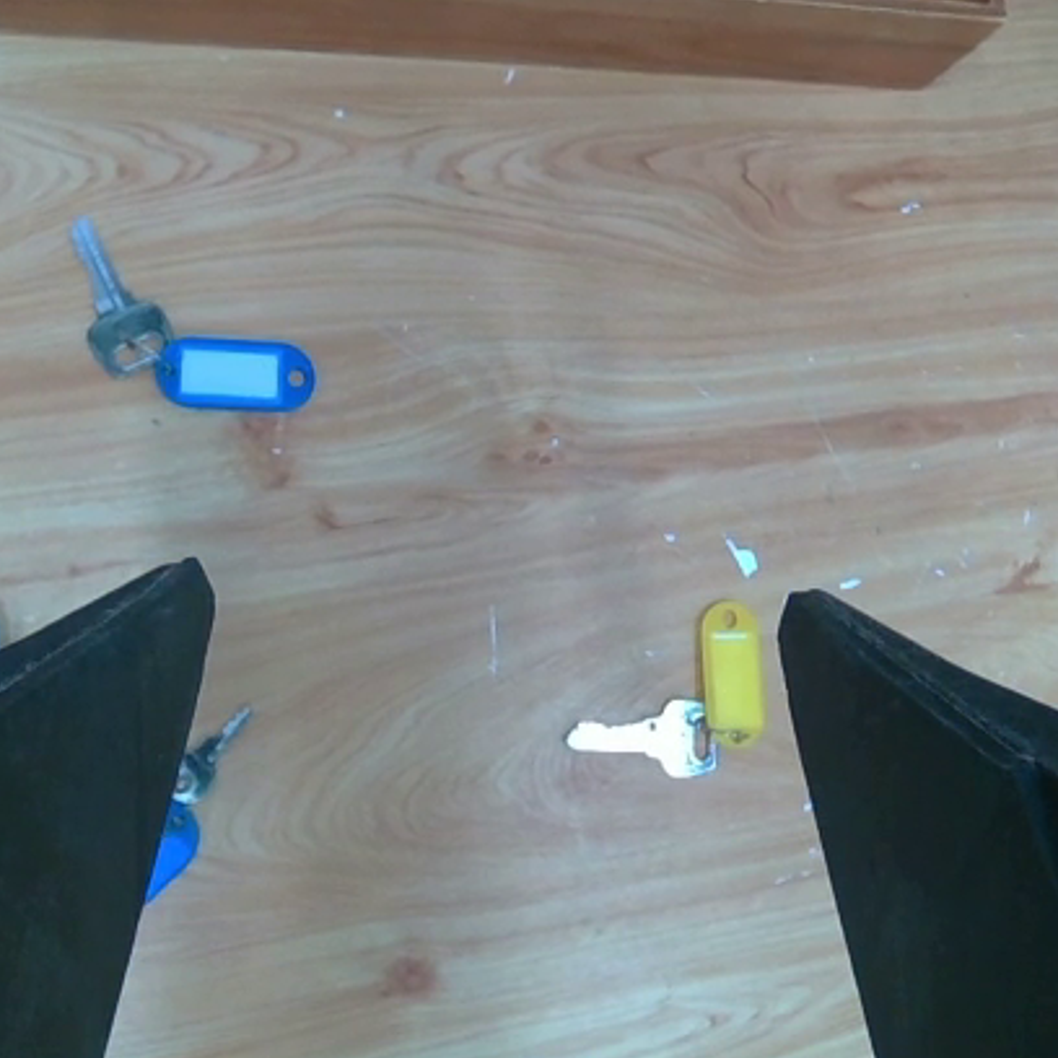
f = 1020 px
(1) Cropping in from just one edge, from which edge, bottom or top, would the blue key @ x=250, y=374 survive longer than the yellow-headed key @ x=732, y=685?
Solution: bottom
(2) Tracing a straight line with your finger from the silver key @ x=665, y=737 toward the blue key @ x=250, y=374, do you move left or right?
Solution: left
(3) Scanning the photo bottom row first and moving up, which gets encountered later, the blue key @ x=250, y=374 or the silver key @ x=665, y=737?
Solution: the blue key
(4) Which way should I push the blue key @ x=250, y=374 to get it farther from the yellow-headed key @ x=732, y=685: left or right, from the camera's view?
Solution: left
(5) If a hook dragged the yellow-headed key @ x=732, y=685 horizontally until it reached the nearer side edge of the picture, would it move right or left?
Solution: right
